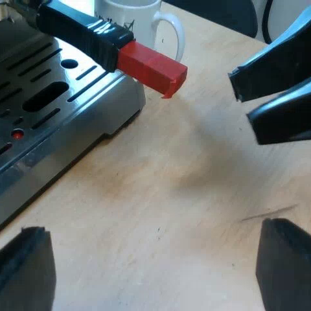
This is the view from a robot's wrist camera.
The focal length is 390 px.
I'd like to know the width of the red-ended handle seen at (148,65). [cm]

Looks like 2.4 centimeters.

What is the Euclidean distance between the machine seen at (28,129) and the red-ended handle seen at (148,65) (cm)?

Close to 14.2 centimeters.

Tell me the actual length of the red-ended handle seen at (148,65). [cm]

Probably 4.9 centimeters.

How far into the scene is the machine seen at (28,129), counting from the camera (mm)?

Somewhere near 350 millimeters.

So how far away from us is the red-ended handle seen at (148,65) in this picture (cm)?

Approximately 26.2 centimeters.

